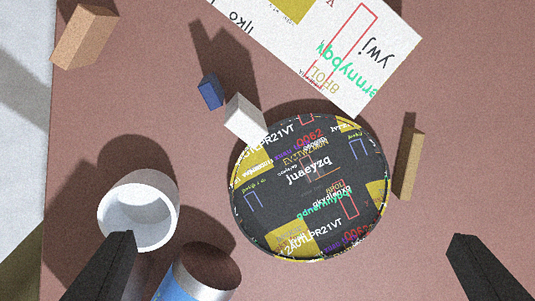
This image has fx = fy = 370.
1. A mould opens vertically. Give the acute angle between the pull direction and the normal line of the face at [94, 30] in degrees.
90°
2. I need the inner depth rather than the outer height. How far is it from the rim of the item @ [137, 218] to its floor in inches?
1.3 inches
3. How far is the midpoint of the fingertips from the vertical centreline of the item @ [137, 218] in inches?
5.0 inches
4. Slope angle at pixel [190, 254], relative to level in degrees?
90°
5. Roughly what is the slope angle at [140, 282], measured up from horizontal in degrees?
90°
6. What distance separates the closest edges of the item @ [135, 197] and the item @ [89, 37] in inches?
3.6 inches
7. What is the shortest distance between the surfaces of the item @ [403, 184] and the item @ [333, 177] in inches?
0.3 inches
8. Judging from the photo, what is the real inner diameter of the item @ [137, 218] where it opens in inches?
2.1 inches
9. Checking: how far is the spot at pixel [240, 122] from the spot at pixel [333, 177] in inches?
4.9 inches
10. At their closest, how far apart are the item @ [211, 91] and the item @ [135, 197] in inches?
3.1 inches
